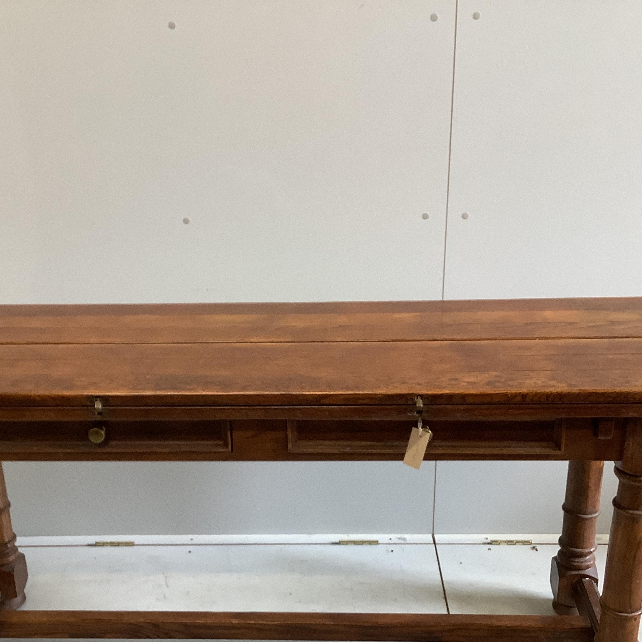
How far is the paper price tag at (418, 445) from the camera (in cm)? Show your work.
Edge pixels: (425, 427), (413, 468)
Physical size: about 8.5 cm
Apparent size = sqrt((425 - 413)^2 + (468 - 427)^2) = 43 px
Focal length: about 850 px
Depth = focal length * physical size / apparent size = 850 * 8.5 / 43 = 168.0 cm
